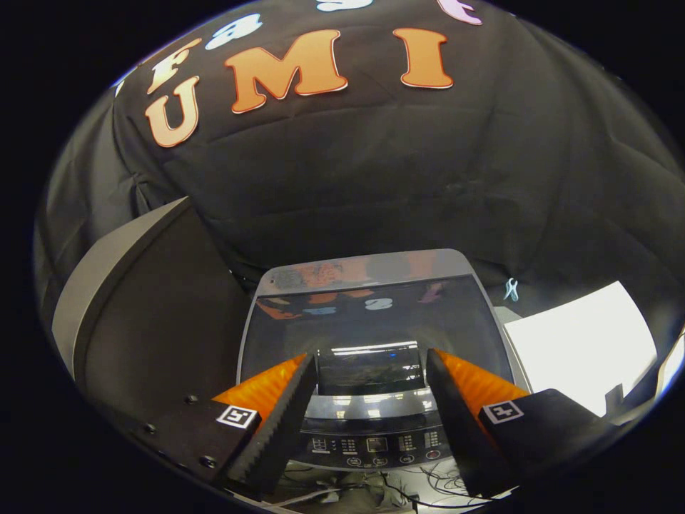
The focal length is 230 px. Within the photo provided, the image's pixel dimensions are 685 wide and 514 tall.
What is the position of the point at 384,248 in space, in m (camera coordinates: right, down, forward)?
(0.176, -0.040, 0.947)

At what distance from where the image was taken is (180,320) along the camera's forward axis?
0.202 meters

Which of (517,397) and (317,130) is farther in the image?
(317,130)

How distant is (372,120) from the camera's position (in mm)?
598

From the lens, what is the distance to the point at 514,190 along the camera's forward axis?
0.690 m

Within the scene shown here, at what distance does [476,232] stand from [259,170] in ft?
2.993

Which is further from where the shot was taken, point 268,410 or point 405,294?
point 405,294

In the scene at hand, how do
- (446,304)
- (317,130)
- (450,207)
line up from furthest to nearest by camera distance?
(450,207) → (317,130) → (446,304)

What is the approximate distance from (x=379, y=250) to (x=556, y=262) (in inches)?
36.25

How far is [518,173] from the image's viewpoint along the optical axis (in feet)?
2.101

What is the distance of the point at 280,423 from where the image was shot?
0.231 feet

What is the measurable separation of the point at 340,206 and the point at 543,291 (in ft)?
3.936

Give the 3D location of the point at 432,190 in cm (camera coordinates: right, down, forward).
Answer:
(31.9, -28.2, 76.0)

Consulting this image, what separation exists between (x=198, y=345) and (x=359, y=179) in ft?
2.367

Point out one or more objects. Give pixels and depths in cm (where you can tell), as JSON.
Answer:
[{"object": "control panel", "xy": [374, 446]}, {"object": "small pale blue clip", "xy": [511, 288], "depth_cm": 102.6}, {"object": "bright white sheet", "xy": [582, 349]}, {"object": "top-loading washing machine", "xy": [374, 314]}]

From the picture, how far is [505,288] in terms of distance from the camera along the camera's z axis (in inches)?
41.94

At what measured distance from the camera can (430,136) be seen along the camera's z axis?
0.621 meters

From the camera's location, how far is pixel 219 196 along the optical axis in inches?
31.51
